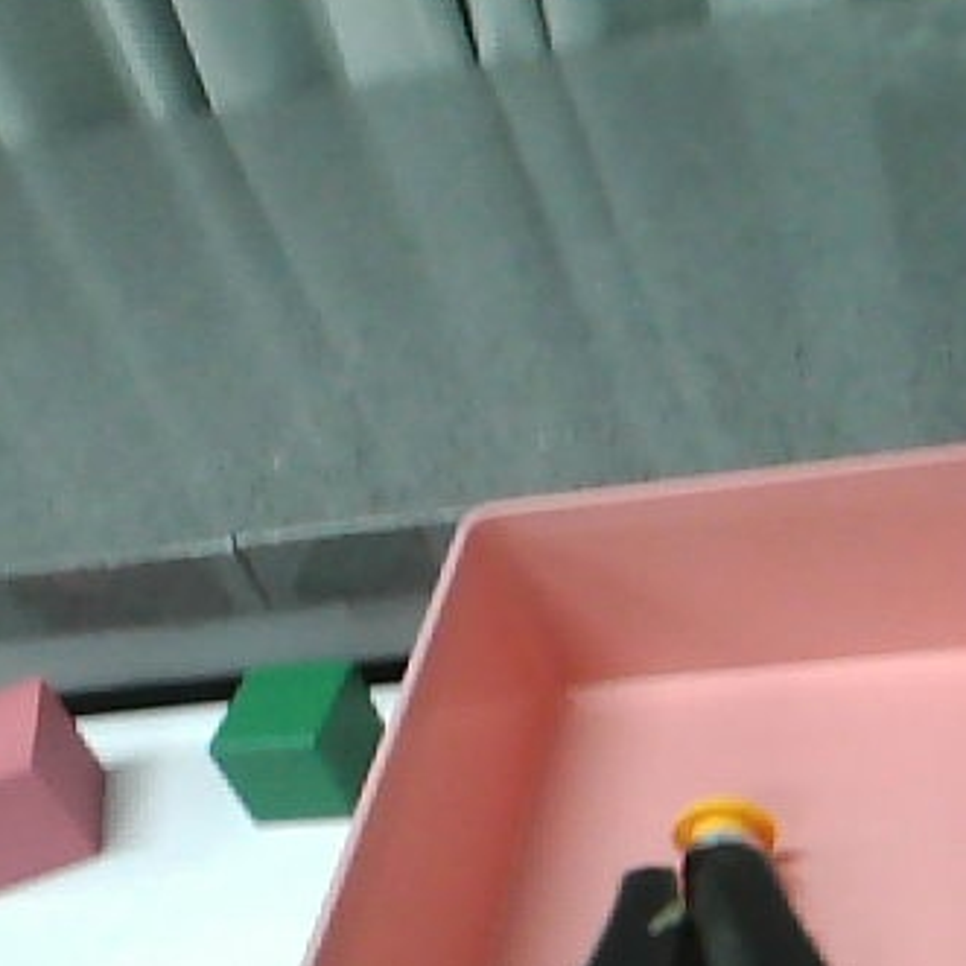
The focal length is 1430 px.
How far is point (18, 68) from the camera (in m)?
1.119
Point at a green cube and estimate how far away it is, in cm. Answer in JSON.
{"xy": [296, 742], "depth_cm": 56.9}
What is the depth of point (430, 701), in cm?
50.6
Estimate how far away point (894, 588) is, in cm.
57.2
